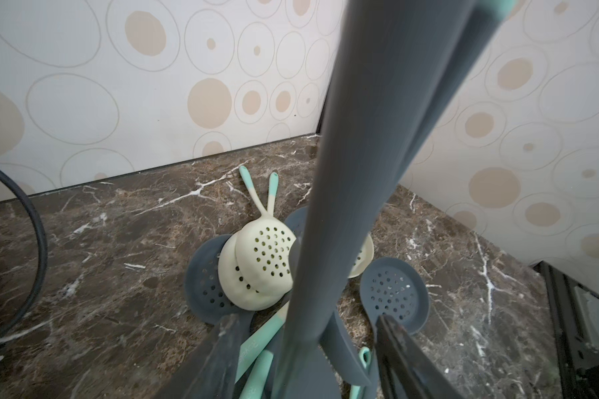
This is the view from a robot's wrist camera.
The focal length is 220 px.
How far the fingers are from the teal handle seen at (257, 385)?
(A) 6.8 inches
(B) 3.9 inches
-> A
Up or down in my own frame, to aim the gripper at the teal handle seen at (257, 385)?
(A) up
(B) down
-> B
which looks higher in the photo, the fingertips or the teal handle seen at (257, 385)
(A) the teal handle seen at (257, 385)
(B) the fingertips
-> B
